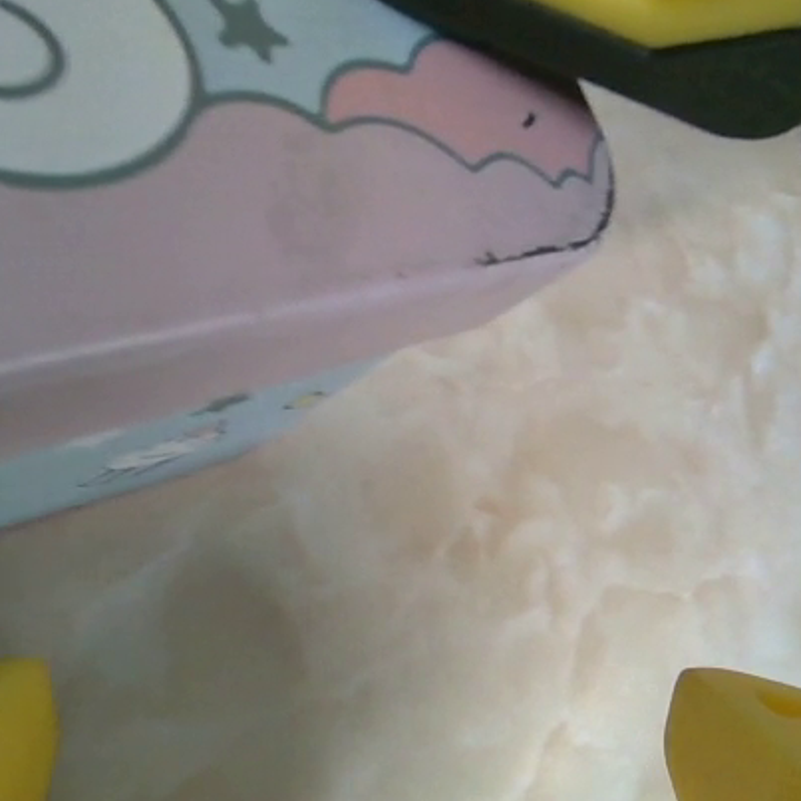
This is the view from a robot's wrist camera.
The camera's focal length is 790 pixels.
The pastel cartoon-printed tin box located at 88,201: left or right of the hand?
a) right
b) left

b

